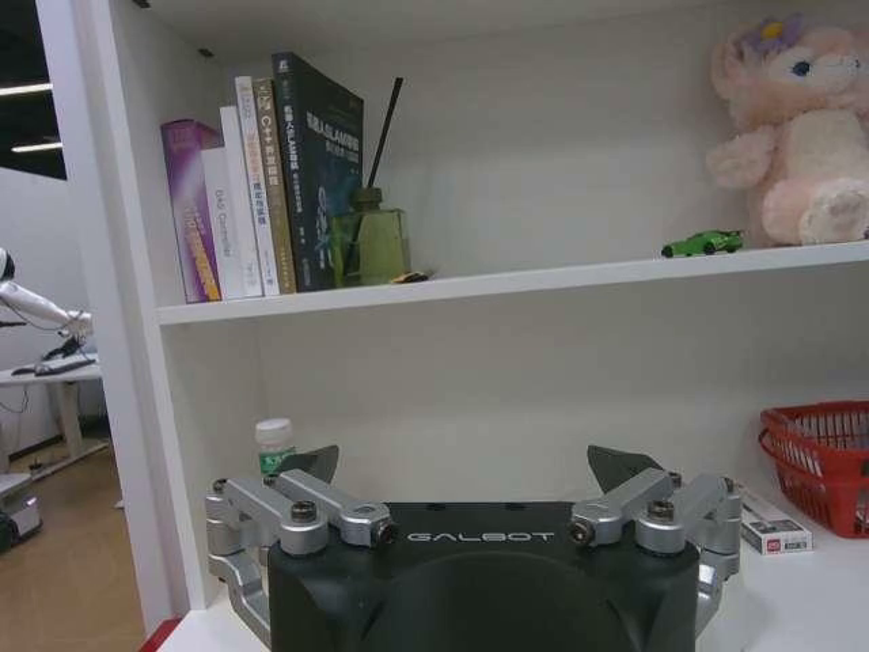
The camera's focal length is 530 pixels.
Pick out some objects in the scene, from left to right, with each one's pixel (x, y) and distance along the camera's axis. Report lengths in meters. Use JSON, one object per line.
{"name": "book", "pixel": [183, 140], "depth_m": 0.594}
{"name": "book", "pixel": [228, 264], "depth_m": 0.608}
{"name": "book", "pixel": [239, 193], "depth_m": 0.593}
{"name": "book", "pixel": [245, 97], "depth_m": 0.570}
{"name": "white capped bottle", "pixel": [273, 436], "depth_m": 0.591}
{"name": "book", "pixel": [274, 186], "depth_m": 0.588}
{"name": "book", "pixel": [321, 121], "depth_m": 0.630}
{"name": "green glass diffuser bottle", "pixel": [370, 242], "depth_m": 0.651}
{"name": "green toy car", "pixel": [705, 242], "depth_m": 0.533}
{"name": "white small box", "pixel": [767, 529], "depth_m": 0.616}
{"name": "pink plush toy", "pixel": [797, 95], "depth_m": 0.601}
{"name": "red plastic basket", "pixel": [820, 451], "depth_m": 0.609}

